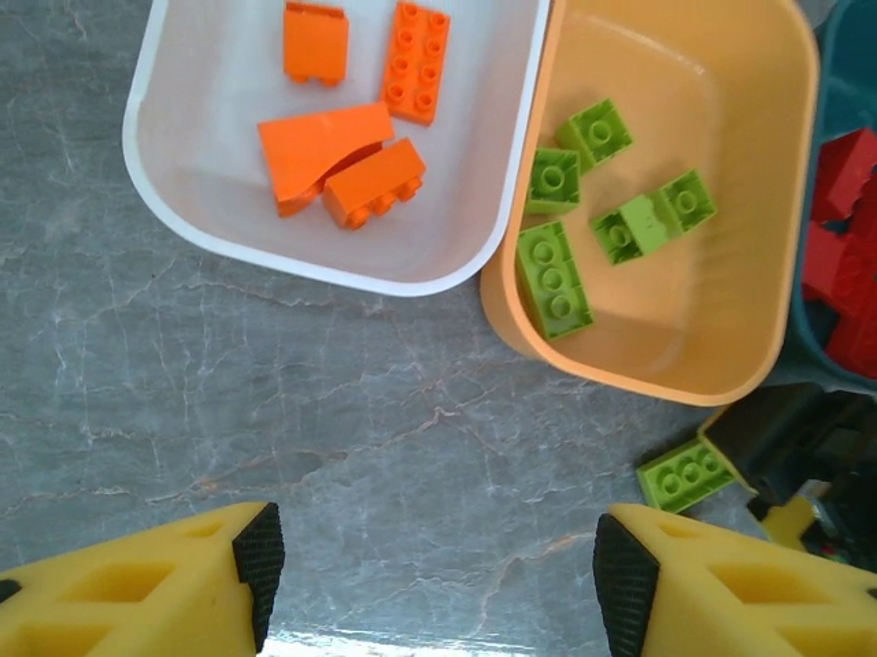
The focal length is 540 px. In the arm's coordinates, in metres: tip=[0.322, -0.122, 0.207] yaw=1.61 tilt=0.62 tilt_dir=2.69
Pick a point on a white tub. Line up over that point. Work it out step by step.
White tub: at (207, 111)
Going straight down, the gripper lands at: (323, 429)
Offset right in the picture ≈ -0.059 m
Offset up in the picture ≈ 0.161 m
Picture right, in the arm's axes = (cos(yaw), sin(yaw)) = (cos(1.61), sin(1.61)) = (-0.039, 0.999)
Picture up, in the arm's axes = (-sin(yaw), cos(yaw)) = (-0.999, -0.039)
Move = offset right × picture right + offset up × picture up = -0.059 × (-0.039, 0.999) + 0.161 × (-0.999, -0.039) = (-0.159, -0.065) m
Target = tip + move = (0.322, -0.122) + (-0.159, -0.065) = (0.163, -0.187) m
Length of the move = √((-0.159)² + (-0.065)²) = 0.172 m
Lined up already (within 0.02 m)? 0.172 ≥ 0.02, so no
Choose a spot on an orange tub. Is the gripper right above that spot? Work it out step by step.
Orange tub: at (685, 303)
Going straight down, the gripper lands at: (323, 429)
Offset right in the picture ≈ 0.221 m
Offset up in the picture ≈ 0.069 m
Picture right, in the arm's axes = (cos(yaw), sin(yaw)) = (cos(1.61), sin(1.61)) = (-0.039, 0.999)
Picture up, in the arm's axes = (-sin(yaw), cos(yaw)) = (-0.999, -0.039)
Move = offset right × picture right + offset up × picture up = 0.221 × (-0.039, 0.999) + 0.069 × (-0.999, -0.039) = (-0.078, 0.218) m
Target = tip + move = (0.322, -0.122) + (-0.078, 0.218) = (0.244, 0.096) m
Length of the move = √((-0.078)² + 0.218²) = 0.232 m
Lined up (within 0.02 m)? 0.232 ≥ 0.02, so no
